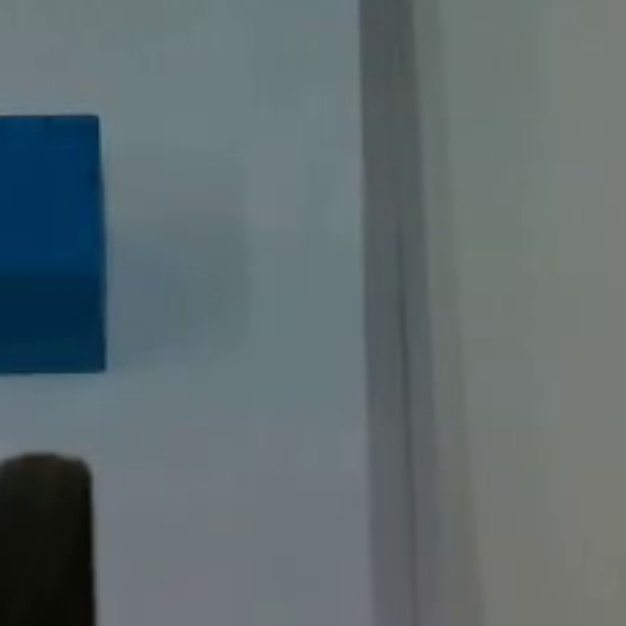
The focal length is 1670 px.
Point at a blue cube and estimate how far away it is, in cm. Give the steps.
Position in the image: (4, 242)
Edge pixels: (0, 116), (0, 374)
Apparent size = 374 - 116 = 258 px
Real size ≈ 6.6 cm
Distance from the camera = focal length × real size / apparent size = 1670 × 6.6 / 258 = 42.7 cm
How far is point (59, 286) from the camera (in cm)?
39.5
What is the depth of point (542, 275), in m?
0.44
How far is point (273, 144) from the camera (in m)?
0.47
